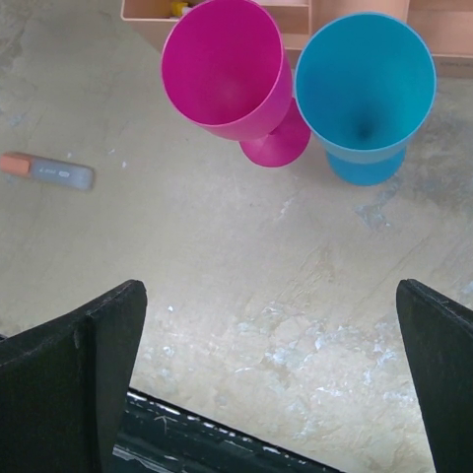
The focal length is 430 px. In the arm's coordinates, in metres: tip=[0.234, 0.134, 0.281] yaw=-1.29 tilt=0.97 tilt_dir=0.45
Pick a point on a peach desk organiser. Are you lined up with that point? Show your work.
Peach desk organiser: at (462, 27)
Spot straight below the gripper: (340, 273)
Offset right in the image ≈ 0.116 m
Offset up in the image ≈ 0.229 m
Image right, in the arm's axes = (cos(yaw), sin(yaw)) = (cos(-1.29), sin(-1.29)) = (0.277, -0.961)
Image up, in the arm's axes = (-sin(yaw), cos(yaw)) = (0.961, 0.277)
Move = offset right × image right + offset up × image up = 0.116 × (0.277, -0.961) + 0.229 × (0.961, 0.277) = (0.252, -0.048) m
Goal = tip + move = (0.234, 0.134) + (0.252, -0.048) = (0.486, 0.086) m
Distance to move = √(0.252² + (-0.048)²) = 0.257 m
Lined up (within 0.02 m)? 0.257 ≥ 0.02, so no
